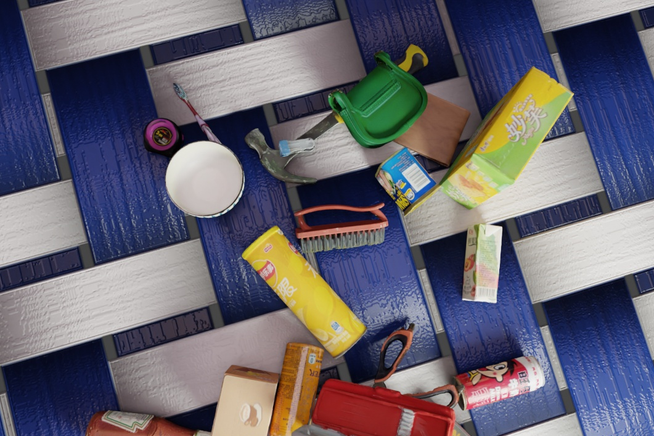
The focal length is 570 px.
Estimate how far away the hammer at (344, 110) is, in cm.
92.0
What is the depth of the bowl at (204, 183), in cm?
87.1
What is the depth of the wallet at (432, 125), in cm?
93.0
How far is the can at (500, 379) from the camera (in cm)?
87.9
